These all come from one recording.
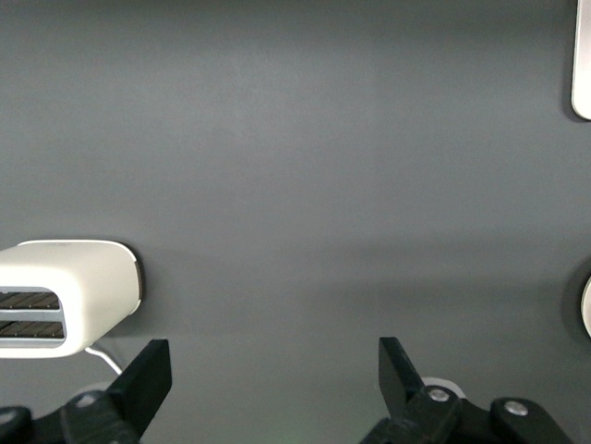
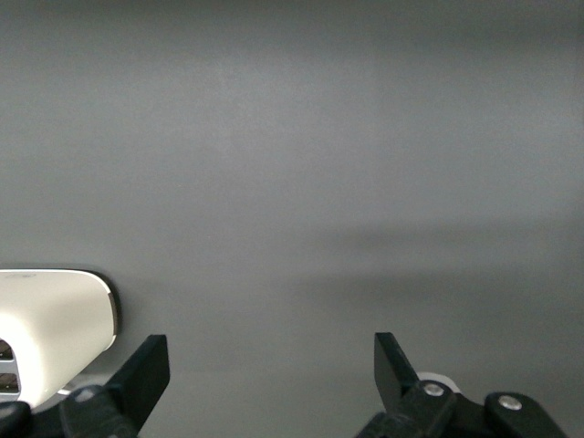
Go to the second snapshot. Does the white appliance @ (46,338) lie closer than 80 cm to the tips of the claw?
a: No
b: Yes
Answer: b: Yes
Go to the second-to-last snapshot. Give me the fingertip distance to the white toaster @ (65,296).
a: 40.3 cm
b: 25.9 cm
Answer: a: 40.3 cm
